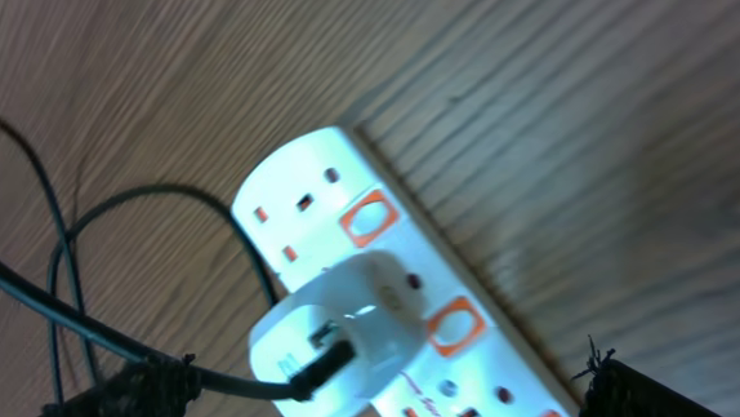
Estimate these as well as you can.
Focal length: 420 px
Q1. How far is the plug located at 344,307 from where the fingertips are (cm)?
A1. 4.8 cm.

